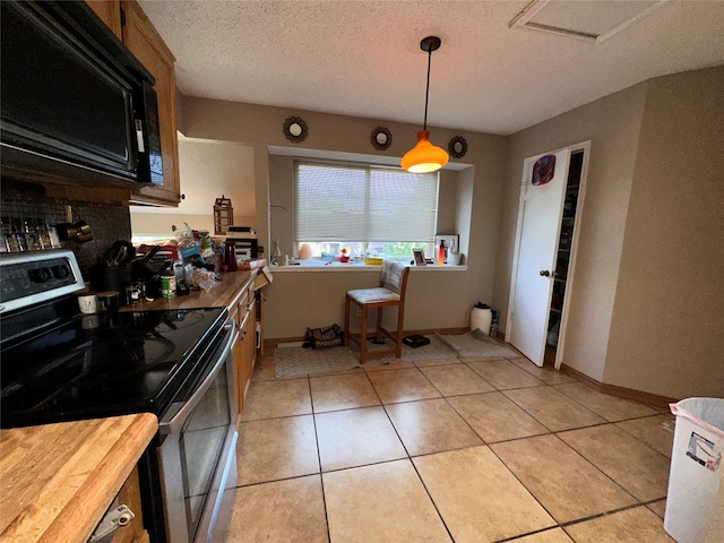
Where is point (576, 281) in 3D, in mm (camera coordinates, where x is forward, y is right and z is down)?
(2576, 1850, 83)

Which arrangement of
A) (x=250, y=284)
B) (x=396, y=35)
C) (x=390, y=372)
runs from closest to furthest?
(x=396, y=35) < (x=250, y=284) < (x=390, y=372)

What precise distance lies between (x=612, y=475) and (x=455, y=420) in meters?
0.82

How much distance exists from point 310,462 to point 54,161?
5.38ft

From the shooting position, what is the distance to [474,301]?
11.7ft

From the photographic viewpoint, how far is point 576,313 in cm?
258

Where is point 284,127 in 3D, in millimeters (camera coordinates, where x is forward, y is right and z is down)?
(2682, -696, -1296)

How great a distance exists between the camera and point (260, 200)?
8.98 feet

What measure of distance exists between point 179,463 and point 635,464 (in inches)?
88.6

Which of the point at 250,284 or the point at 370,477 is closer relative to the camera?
the point at 370,477

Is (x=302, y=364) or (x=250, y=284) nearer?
(x=250, y=284)

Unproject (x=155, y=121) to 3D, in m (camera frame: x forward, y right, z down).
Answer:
(1.23, -0.85, -0.62)

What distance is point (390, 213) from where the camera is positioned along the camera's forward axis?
3.51 metres

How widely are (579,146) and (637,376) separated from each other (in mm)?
1862

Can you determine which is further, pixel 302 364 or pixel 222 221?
pixel 222 221

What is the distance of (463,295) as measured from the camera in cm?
351

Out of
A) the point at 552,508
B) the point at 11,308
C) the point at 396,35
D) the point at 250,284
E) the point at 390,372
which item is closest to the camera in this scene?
the point at 11,308

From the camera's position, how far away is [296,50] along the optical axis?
5.92ft

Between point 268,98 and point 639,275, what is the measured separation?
319 cm

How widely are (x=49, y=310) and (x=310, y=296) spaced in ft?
6.92

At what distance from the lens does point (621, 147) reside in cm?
221

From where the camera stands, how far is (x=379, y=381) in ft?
8.09

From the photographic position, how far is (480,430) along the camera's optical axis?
190cm
